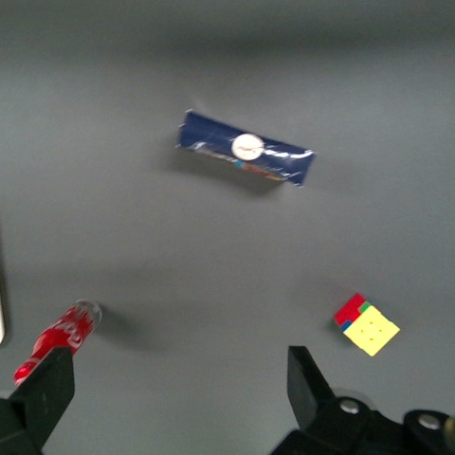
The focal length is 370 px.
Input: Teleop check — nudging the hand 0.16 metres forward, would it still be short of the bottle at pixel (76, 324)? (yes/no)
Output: yes
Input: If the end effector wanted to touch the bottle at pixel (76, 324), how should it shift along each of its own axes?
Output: left: 16.7 centimetres, down: 13.0 centimetres, forward: 34.7 centimetres
